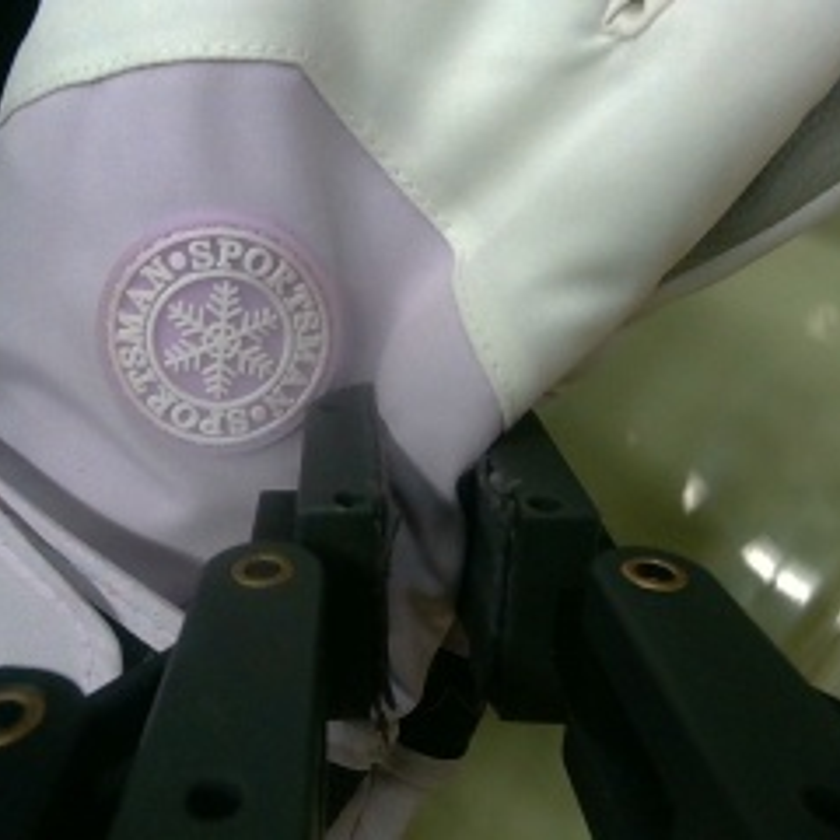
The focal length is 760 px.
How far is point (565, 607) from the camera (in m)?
0.079
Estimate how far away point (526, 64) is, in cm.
8.6
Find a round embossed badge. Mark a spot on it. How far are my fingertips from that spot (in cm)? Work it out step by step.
Where the fingertips would meet: at (398, 463), depth: about 11.2 cm
Round embossed badge: at (218, 323), depth: about 9.6 cm
Forward = object depth - fingertip depth = 9.6 - 11.2 = -1.6 cm
Right of the fingertips: about -2.4 cm
Down from the fingertips: about -1.9 cm
Straight-line distance = sqrt(forward^2 + right^2 + down^2) = sqrt((-1.6)^2 + (-2.4)^2 + (-1.9)^2) = 3.5 cm
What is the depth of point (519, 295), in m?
0.089
